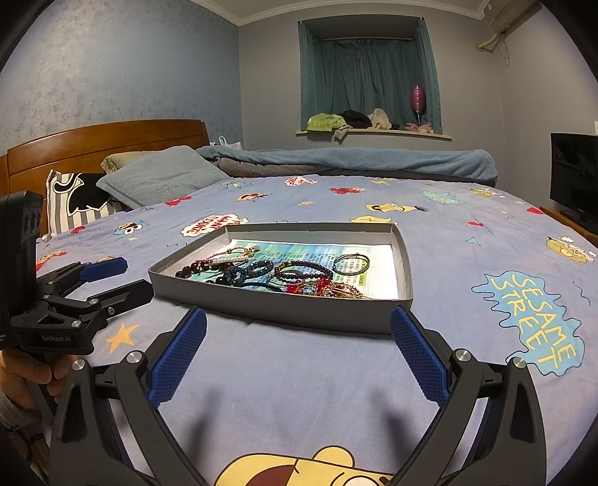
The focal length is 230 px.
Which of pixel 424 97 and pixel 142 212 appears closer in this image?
pixel 142 212

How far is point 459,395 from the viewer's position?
0.146ft

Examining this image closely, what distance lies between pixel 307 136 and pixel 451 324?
7.867 feet

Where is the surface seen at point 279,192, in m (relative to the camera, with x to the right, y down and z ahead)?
(-0.063, -0.194, 0.830)

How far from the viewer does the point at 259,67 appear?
79.17 inches

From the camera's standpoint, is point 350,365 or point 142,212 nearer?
point 350,365

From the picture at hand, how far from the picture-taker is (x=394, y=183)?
2.908 ft

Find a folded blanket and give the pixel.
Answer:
(355,159)

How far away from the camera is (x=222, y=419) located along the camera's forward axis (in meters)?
0.110

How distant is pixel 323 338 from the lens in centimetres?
17.2

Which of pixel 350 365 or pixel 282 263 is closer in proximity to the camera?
pixel 350 365

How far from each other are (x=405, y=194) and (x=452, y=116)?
186.7 centimetres

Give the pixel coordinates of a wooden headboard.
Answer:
(104, 142)

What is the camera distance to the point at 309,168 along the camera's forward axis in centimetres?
119.5

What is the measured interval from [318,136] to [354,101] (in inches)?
33.16

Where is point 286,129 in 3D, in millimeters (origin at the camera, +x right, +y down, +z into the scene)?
(-101, -1253, 2254)

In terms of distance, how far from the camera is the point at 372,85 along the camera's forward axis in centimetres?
222.5

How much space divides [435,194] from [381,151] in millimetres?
556

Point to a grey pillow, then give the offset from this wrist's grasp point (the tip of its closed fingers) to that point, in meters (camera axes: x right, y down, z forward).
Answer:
(160, 179), offset (-0.642, -0.350, 0.790)

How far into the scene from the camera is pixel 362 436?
93 millimetres
